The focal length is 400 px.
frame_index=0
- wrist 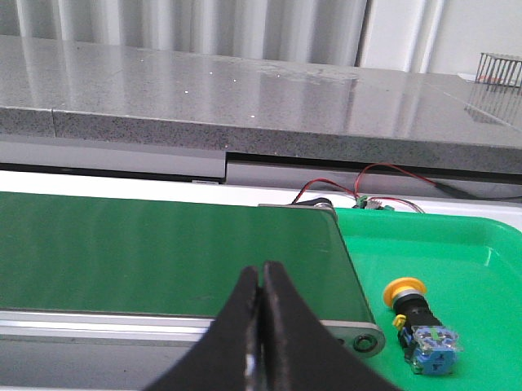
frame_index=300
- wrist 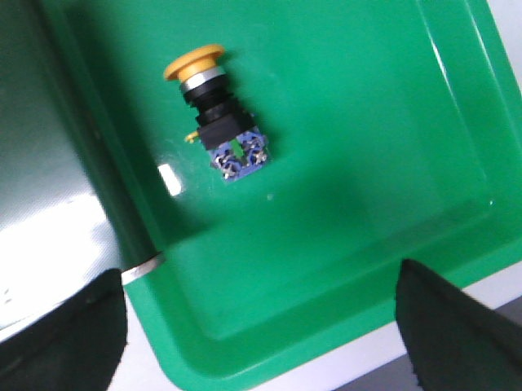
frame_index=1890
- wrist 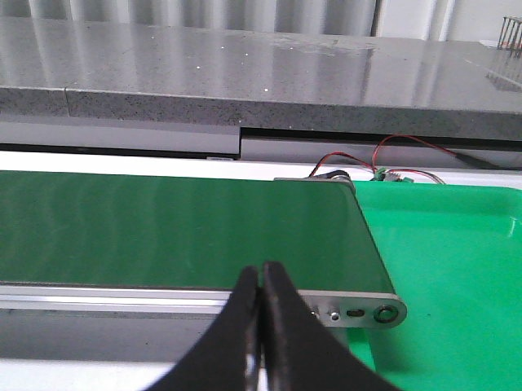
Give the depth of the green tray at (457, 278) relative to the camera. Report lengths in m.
0.360 m

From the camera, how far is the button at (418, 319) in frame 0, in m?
0.315 m

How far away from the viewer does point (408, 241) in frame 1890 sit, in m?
0.404 m

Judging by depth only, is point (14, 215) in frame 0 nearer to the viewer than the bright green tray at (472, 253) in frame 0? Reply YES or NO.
YES

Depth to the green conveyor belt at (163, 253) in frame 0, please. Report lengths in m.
0.310 m

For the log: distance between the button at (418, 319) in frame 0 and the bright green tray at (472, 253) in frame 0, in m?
0.172 m

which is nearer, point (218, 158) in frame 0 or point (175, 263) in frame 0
Point (175, 263) in frame 0

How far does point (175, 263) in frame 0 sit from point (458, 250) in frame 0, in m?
0.319 m

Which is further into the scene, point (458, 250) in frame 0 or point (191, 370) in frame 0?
Point (458, 250) in frame 0

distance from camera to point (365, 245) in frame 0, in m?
0.446 m

